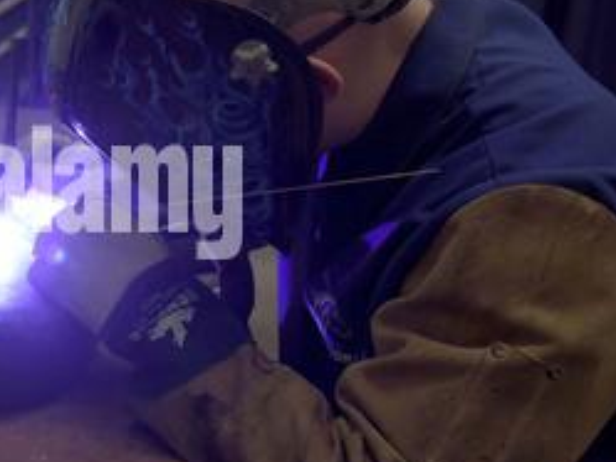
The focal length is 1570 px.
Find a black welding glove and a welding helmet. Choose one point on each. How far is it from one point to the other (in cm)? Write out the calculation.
Black welding glove: pixel (139, 302), depth ≈ 128.9 cm
Welding helmet: pixel (209, 43), depth ≈ 125.6 cm
Gap across the image ≈ 21.7 cm
Depth gap = 128.9 − 125.6 = 3.3 cm
Distance = √(gap across the image² + depth gap²) = √(21.7² + 3.3²) = 21.9 cm
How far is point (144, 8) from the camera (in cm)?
126.1
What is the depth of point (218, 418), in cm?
124.1
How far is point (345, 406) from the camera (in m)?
1.248
